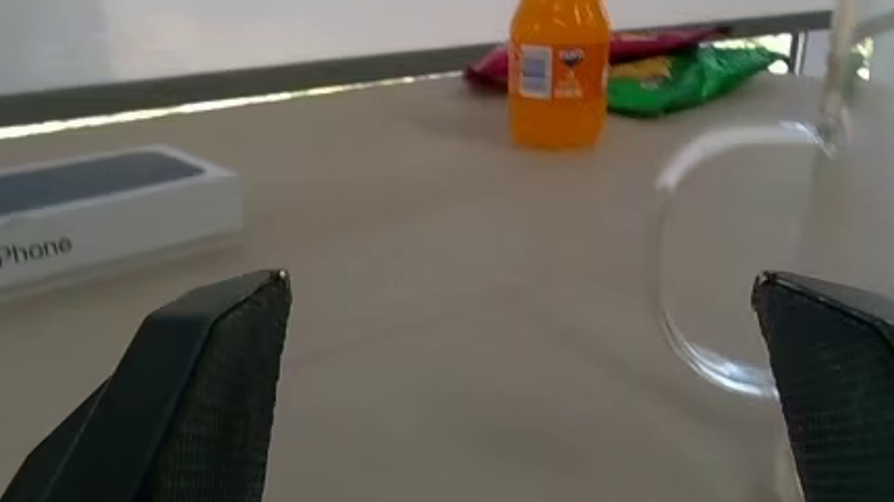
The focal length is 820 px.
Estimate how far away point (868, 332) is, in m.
0.08
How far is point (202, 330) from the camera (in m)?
0.08
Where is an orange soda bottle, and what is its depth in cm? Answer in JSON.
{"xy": [559, 25], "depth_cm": 49.2}
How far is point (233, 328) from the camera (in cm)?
8.1
